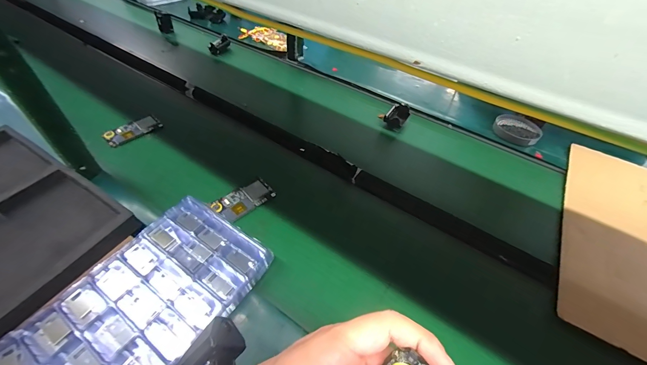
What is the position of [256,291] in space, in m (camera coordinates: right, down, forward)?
(-0.107, 0.175, 0.464)

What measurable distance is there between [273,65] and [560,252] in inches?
36.11

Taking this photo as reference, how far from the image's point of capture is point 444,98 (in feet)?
2.972

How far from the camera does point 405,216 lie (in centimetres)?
62.4

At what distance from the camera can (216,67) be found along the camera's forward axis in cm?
101.0

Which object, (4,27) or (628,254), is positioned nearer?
(4,27)

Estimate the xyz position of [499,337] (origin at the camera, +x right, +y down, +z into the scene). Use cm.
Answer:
(28.0, 24.6, 46.0)

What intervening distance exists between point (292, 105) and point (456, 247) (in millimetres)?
751

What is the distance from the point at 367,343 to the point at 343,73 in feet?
3.019

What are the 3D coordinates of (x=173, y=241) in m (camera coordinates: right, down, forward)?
(-0.251, 0.099, 0.485)

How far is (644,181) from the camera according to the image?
0.679m

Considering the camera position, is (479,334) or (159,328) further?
(479,334)

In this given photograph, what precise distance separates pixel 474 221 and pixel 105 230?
0.683 metres

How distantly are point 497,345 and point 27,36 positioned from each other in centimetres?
88.8

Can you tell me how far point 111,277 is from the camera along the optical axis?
17.77 inches

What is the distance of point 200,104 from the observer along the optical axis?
0.843 meters

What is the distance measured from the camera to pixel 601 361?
41.8cm

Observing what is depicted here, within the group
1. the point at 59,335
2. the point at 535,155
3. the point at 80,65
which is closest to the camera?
the point at 59,335

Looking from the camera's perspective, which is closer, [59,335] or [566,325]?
[59,335]

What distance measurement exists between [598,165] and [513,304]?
1.593 ft

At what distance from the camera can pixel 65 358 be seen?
377 millimetres

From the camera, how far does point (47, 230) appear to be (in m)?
0.497

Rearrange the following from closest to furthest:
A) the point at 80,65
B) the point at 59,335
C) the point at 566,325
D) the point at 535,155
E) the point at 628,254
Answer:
the point at 59,335 → the point at 566,325 → the point at 628,254 → the point at 80,65 → the point at 535,155
